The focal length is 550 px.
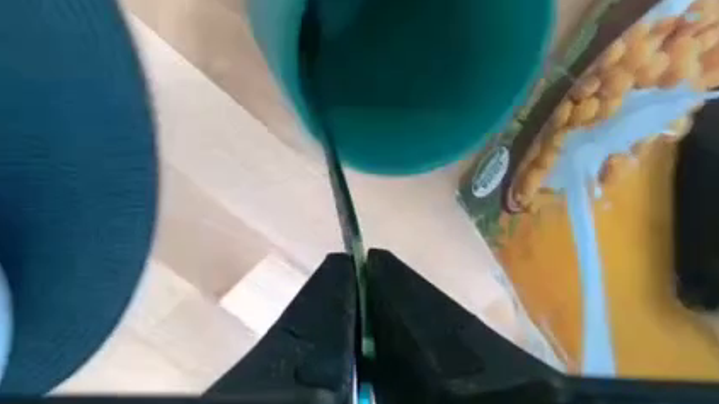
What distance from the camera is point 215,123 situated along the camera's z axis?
10.06 inches

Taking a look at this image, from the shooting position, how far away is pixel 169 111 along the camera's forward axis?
251 mm

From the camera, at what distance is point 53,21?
225mm

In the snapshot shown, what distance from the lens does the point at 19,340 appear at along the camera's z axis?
293mm

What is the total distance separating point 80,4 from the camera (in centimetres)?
22.4

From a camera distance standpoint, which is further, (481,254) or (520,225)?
(481,254)

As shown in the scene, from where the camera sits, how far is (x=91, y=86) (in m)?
0.239

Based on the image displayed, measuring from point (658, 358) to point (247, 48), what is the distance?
190 millimetres

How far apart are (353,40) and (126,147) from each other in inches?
4.63

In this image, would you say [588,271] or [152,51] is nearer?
[588,271]

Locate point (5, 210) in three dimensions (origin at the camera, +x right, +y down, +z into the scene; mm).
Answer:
(-179, 4, 260)

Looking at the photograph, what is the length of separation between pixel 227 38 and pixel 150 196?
3.42 inches

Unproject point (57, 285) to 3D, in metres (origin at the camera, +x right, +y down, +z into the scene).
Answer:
(-0.163, 0.045, 0.280)

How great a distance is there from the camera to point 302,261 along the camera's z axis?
0.954 ft

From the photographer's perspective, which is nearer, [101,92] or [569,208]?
[569,208]

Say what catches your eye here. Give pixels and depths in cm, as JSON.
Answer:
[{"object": "small dark-green cup", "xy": [406, 43], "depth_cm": 21.6}]

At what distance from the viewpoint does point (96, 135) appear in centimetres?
24.9
